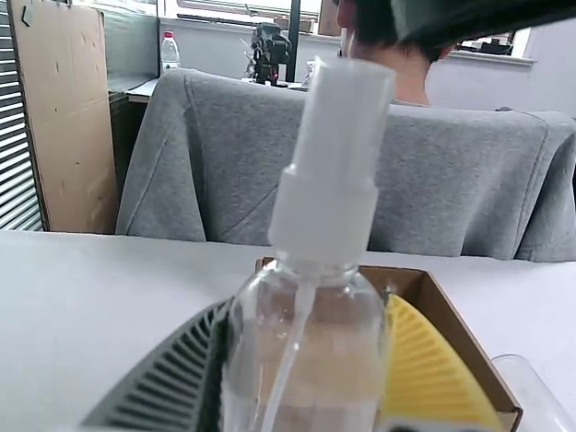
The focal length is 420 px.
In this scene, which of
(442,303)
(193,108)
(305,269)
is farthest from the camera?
(193,108)

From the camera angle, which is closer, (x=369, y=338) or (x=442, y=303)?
(x=369, y=338)

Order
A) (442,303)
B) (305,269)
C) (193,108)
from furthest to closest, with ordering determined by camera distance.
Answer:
(193,108) > (442,303) > (305,269)

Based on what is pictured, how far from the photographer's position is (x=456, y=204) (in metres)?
0.59

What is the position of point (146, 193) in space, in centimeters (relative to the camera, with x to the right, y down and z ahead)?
(-19.9, -3.1, 58.8)

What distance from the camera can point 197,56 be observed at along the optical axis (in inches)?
99.48

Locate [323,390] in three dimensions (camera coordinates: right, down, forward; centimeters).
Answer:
(0.8, 4.1, 9.8)

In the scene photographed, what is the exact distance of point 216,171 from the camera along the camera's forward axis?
56.9 cm

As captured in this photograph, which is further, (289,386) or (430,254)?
(430,254)

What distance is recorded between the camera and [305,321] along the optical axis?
9.7 centimetres

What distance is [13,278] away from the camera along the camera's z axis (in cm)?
45.5

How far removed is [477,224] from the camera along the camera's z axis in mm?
614

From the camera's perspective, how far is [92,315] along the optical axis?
40.4 cm

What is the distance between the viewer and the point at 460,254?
64.2 cm

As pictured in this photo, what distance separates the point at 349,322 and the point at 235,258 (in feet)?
1.43

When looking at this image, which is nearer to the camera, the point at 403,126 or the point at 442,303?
the point at 442,303

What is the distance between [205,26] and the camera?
2.47 metres

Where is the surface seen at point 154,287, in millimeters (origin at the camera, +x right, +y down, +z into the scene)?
(-145, 78, 451)

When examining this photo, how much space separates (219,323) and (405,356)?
0.05 meters

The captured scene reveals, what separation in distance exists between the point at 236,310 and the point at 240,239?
48.1 cm

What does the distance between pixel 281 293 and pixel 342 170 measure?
3.3cm

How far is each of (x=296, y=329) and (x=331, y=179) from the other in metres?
0.04
